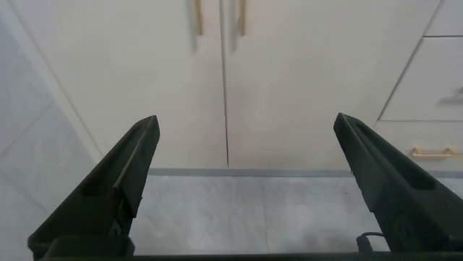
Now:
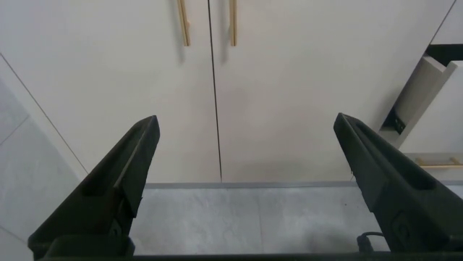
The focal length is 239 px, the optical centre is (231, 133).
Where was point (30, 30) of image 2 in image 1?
[62, 20]
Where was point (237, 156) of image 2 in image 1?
[244, 142]
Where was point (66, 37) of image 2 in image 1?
[93, 26]
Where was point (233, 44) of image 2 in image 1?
[242, 33]
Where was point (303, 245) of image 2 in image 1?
[305, 233]
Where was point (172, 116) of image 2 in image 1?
[184, 102]
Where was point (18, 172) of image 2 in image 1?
[44, 150]
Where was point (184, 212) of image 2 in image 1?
[192, 197]
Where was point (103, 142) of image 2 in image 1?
[119, 127]
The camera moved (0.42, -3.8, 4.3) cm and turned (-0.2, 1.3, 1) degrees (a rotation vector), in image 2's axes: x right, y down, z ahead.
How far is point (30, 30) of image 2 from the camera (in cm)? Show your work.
In image 1: (62, 20)
Lens distortion: small
With the camera's turn undone = (62, 20) rotated by (0.2, -1.3, -1) degrees = (51, 20)
Disparity in x = 51 − 30 = 21 px
Pixels from centre = 51 − 231 = -180 px
Depth = (focal length × move right − pixels from centre × move ahead) ÷ disparity = (239 × 0.42 − (-180) × 4.3) ÷ 21 = (100.38 − (-774)) ÷ 21 = 874.38 ÷ 21 = 41.6 cm
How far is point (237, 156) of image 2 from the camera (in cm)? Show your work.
In image 1: (244, 142)
Lens distortion: small
With the camera's turn undone = (244, 142) rotated by (0.2, -1.3, -1) degrees = (239, 141)
Disparity in y = 141 − 156 = -15 px
Pixels from centre = 141 − 133 = 8 px
Depth = (focal length × move down − pixels from centre × move ahead) ÷ disparity = (239 × (-3.8) − 8 × 4.3) ÷ (-15) = (-908.2 − 34.4) ÷ (-15) = -942.6 ÷ (-15) = 62.8 cm
